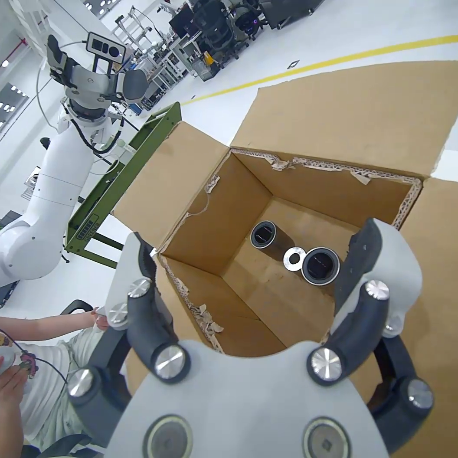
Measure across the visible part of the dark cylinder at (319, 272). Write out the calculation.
Physical size ≈ 5.1 cm
Opposite edges: (317, 286), (324, 247)
Size in pixels = √((324 − 317)² + (286 − 247)²) = 40 px
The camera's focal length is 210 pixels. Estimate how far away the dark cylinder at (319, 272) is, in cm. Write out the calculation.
Distance = focal length × physical size / size in pixels = 210 × 5.1 / 40 = 26.8 cm
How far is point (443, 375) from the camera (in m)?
0.100
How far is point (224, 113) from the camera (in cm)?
239.6
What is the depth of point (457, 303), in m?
0.111
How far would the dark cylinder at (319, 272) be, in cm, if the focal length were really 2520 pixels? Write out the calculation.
Distance = focal length × physical size / size in pixels = 2520 × 5.1 / 40 = 321.3 cm
